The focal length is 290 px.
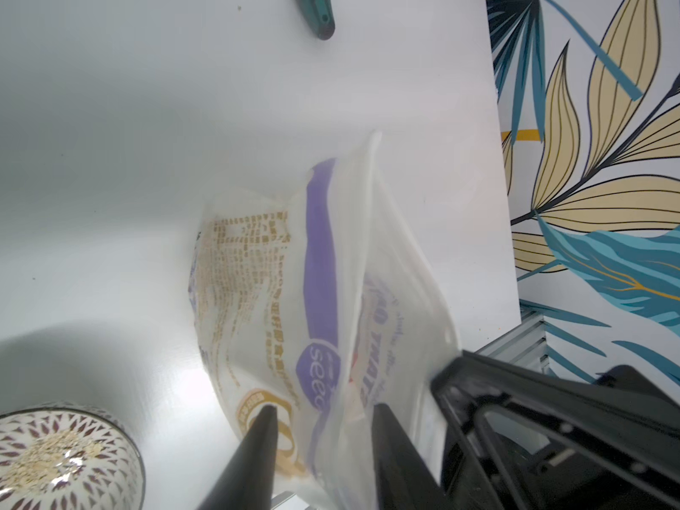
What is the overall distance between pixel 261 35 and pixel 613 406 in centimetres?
33.7

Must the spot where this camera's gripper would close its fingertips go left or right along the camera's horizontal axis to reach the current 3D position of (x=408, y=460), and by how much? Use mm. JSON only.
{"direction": "right", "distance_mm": 22}

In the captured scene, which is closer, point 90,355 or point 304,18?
point 90,355

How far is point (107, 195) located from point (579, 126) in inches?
22.48

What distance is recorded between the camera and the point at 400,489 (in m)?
0.065

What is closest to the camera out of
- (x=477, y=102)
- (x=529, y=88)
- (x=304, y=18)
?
(x=304, y=18)

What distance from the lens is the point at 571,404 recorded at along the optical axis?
0.284 feet

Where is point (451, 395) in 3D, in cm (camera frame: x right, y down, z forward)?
(3.5, 4.1, 9.2)

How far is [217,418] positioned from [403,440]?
232 mm

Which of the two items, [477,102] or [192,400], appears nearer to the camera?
[192,400]

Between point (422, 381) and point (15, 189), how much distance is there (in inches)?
10.91

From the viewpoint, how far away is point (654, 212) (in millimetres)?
381

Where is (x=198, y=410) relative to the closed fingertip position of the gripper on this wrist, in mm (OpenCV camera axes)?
(-118, 76, 146)

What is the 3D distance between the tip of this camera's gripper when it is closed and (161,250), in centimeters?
20.1

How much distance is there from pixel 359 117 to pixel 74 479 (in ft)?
1.263

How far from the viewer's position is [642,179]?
0.383 metres

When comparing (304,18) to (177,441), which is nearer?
(177,441)

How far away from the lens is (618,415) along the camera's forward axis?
0.288ft

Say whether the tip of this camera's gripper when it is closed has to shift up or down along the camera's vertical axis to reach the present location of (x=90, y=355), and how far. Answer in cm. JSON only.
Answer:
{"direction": "down", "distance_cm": 2.0}

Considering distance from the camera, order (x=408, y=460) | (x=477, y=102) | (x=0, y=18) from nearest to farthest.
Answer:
1. (x=408, y=460)
2. (x=0, y=18)
3. (x=477, y=102)

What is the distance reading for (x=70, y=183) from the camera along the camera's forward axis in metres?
0.197

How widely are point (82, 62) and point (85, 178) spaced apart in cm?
8.1

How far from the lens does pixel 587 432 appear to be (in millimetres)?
85

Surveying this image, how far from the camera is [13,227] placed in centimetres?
18.2

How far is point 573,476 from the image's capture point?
4.09 inches

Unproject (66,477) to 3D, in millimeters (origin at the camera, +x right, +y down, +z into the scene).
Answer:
(-191, 145, 187)

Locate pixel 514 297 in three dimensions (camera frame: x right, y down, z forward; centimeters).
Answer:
(28.4, 6.4, 48.5)
